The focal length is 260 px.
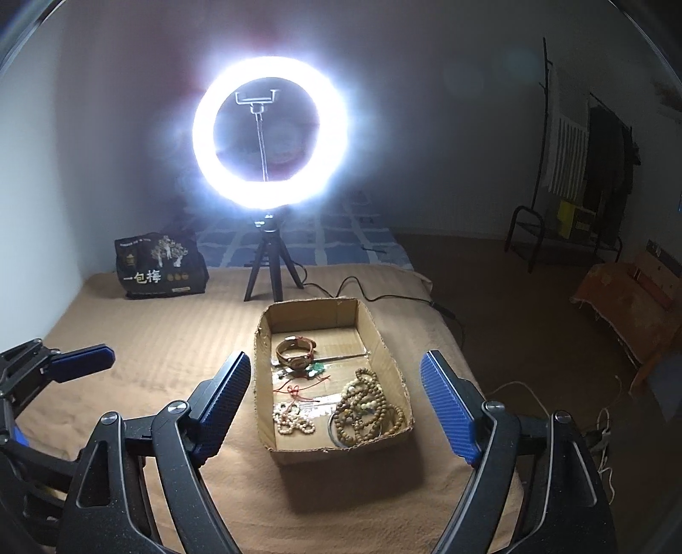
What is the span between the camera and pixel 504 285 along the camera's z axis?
1.263 m

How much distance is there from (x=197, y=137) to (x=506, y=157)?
1985mm

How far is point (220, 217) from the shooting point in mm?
1067

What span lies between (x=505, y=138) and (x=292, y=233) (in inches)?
67.26

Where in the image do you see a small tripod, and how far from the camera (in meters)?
[273,257], 0.470 meters

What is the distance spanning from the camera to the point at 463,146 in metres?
1.475

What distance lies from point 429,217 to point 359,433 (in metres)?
1.746

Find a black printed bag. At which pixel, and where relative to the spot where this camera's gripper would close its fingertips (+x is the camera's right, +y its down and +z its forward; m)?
(160,266), offset (-0.409, -0.074, 0.385)

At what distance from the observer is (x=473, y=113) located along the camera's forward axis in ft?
4.380

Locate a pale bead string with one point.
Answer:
[294, 420]

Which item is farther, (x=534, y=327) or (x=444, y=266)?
(x=444, y=266)

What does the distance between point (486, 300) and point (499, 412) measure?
1.285m

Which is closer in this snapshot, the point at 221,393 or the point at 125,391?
the point at 221,393

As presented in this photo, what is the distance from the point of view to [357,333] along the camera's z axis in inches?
18.10

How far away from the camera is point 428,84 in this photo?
1.263 m

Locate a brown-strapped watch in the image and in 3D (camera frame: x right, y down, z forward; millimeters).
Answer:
(296, 352), at (-63, 112, 415)

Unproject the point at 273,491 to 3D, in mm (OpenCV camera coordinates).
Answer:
(-72, 240, 226)

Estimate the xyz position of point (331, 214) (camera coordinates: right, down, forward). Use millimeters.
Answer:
(-16, -298, 1114)

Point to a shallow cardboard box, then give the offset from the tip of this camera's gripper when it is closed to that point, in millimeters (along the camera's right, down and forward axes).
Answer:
(374, 347), offset (58, 61, 262)

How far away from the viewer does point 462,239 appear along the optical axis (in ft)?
5.842

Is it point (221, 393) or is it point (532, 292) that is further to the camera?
point (532, 292)

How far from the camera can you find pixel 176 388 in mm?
336
